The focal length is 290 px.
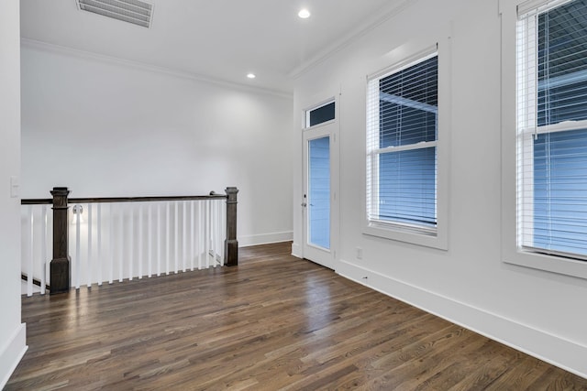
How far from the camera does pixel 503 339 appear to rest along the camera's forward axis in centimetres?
218

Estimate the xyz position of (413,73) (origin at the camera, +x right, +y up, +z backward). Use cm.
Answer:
(123, 126, -296)

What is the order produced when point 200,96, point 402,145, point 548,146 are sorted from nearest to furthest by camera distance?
point 548,146 < point 402,145 < point 200,96

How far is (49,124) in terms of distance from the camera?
417 cm

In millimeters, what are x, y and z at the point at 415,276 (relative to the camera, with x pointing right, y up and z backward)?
(1231, -821, -2891)

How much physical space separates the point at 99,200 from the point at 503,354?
13.6 ft

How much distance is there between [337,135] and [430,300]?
2261 millimetres

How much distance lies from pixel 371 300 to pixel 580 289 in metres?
1.61

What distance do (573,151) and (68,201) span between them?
466cm

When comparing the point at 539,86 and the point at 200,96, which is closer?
the point at 539,86

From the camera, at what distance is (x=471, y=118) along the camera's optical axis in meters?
2.40

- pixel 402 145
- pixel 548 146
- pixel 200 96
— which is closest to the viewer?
pixel 548 146

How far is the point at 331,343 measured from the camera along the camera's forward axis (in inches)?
85.6

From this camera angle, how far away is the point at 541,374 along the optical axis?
5.97 feet

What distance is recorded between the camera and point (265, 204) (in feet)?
19.7

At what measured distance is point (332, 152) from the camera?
158 inches

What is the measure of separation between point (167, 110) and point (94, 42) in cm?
132

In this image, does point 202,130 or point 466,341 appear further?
point 202,130

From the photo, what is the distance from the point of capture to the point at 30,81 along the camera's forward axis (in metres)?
4.05

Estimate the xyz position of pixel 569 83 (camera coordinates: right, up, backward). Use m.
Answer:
(1.85, 0.75, -1.93)

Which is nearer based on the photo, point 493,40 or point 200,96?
point 493,40

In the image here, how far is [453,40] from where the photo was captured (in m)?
2.52

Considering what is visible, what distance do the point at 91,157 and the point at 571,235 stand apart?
565 cm
